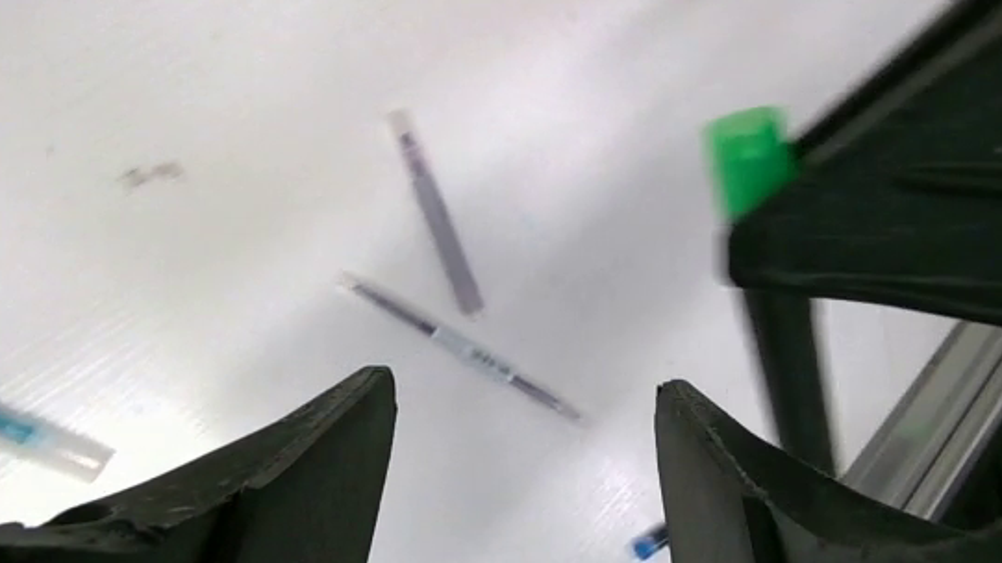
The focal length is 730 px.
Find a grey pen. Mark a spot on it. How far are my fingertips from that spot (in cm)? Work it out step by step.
Where the fingertips would meet: at (520, 388), depth: about 14.9 cm
Grey pen: at (452, 341), depth: about 38.2 cm
Ahead = object depth - fingertip depth = 38.2 - 14.9 = 23.3 cm
Right of the fingertips: about -4.5 cm
Down from the fingertips: about 0.2 cm
Straight-line distance = sqrt(ahead^2 + right^2 + down^2) = sqrt(23.3^2 + (-4.5)^2 + 0.2^2) = 23.7 cm
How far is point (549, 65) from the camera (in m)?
0.430
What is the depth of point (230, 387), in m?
0.340
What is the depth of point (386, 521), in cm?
35.7
